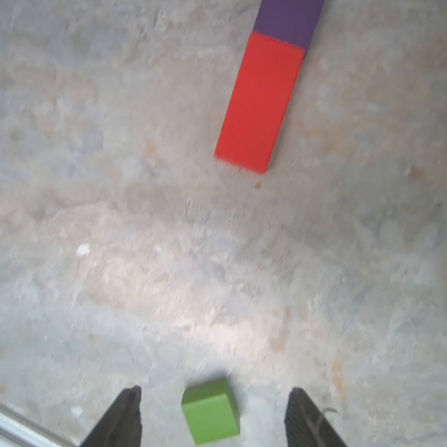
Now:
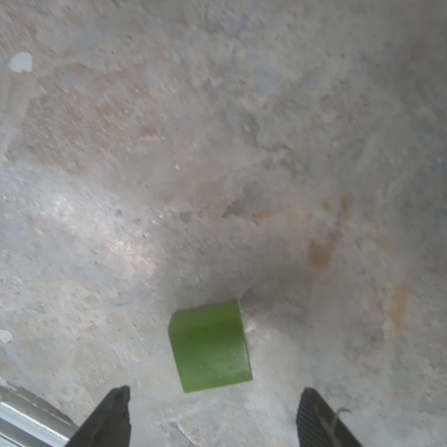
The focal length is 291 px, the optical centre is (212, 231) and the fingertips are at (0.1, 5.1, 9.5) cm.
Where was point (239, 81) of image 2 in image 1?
[210, 247]
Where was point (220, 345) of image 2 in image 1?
[218, 408]
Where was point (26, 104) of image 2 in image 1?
[87, 271]
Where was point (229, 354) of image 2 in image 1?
[225, 414]
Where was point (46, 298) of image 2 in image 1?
[103, 385]
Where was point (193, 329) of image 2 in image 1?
[199, 398]
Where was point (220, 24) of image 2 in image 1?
[195, 218]
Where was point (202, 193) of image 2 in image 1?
[195, 312]
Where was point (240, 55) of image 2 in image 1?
[208, 233]
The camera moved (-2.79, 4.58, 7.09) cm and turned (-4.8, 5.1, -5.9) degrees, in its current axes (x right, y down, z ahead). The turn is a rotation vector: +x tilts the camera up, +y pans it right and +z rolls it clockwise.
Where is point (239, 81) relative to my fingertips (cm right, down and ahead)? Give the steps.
Match in image 1: (210, 247)
Lens distortion: small, but non-square pixels can throw off triangulation
Estimated depth ≈ 11.0 cm
Right of the camera ≈ 1.0 cm
Down from the camera ≈ -5.3 cm
From the fingertips = (right, down, depth) - fingertips = (1.0, -5.3, 11.0) - (0.1, 5.1, 9.5) = (0.9, -10.4, 1.5) cm
Between the fingers? no
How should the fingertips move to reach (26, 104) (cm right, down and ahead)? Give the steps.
Match in image 1: (87, 271)
Lens distortion: small, but non-square pixels can throw off triangulation
Estimated depth ≈ 11.3 cm
Right of the camera ≈ -7.2 cm
Down from the camera ≈ -4.6 cm
From the fingertips = (right, down, depth) - fingertips = (-7.2, -4.6, 11.3) - (0.1, 5.1, 9.5) = (-7.3, -9.7, 1.8) cm
Between the fingers? no
